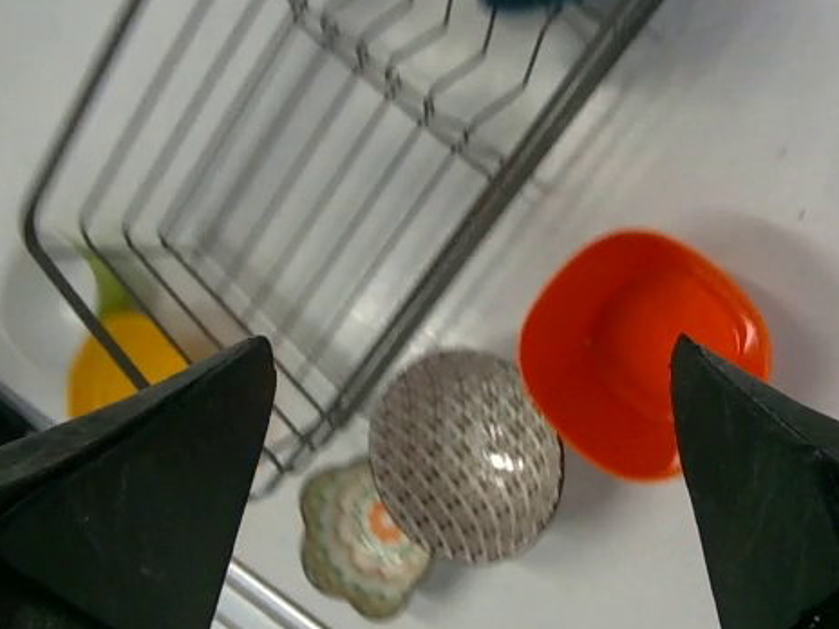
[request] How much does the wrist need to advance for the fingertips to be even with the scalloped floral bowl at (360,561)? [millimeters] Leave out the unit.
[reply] 68
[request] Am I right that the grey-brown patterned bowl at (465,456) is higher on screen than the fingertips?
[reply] no
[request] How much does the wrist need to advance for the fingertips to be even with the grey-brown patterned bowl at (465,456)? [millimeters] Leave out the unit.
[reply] 111
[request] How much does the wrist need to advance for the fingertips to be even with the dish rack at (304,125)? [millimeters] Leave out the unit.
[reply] 311
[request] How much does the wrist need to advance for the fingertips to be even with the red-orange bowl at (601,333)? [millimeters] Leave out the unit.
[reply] 157
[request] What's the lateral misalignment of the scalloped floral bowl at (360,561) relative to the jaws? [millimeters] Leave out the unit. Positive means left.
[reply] 82
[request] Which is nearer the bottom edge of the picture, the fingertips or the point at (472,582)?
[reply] the point at (472,582)
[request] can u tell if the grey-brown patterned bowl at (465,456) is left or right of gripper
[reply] left
